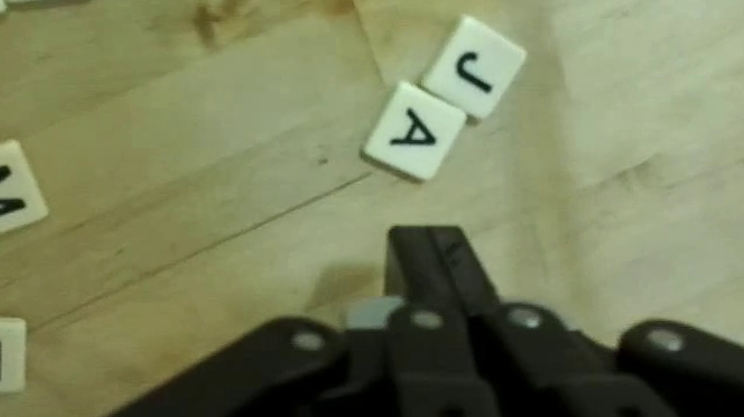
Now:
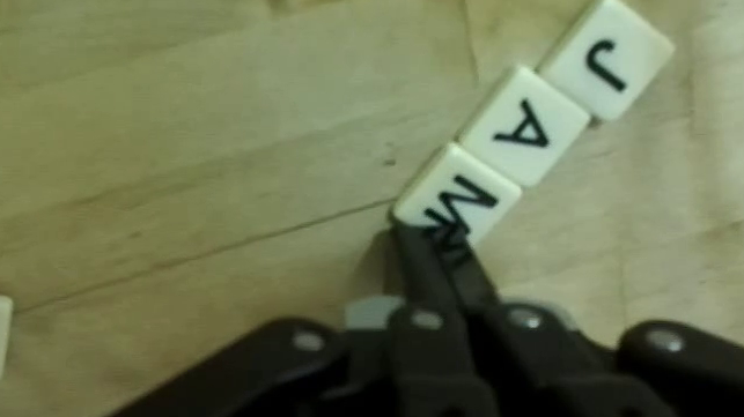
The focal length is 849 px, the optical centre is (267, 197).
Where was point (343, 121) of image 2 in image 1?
[278, 132]
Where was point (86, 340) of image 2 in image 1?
[91, 346]
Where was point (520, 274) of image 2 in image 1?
hidden
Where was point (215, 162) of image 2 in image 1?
[178, 180]
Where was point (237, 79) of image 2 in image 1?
[185, 109]
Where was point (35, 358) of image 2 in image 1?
[50, 368]
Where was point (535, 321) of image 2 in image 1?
on the gripper
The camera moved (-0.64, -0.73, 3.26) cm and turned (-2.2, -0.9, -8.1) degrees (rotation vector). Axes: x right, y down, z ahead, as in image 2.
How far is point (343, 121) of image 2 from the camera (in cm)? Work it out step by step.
Same point in image 1: (278, 132)
Lens distortion: small
Corrected for the turn = (278, 132) rotated by (2.2, 0.9, 8.1) degrees = (303, 102)
Shift in x = 303 - 343 = -40 px
Pixels from centre = 303 - 267 = 36 px
Depth = (focal length * move right - pixels from centre * move ahead) / shift = (849 * (-0.64) - 36 * 3.26) / (-40) = (-543.36 - 117.36) / (-40) = -660.72 / (-40) = 16.5 cm
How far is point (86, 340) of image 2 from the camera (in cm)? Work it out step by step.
Same point in image 1: (91, 346)
Lens distortion: small
Corrected for the turn = (91, 346) rotated by (2.2, 0.9, 8.1) degrees = (89, 287)
Shift in y = 287 - 340 = -53 px
Pixels from centre = 287 - 197 = 90 px
Depth = (focal length * move down - pixels from centre * move ahead) / shift = (849 * (-0.73) - 90 * 3.26) / (-53) = (-619.77 - 293.4) / (-53) = -913.17 / (-53) = 17.2 cm
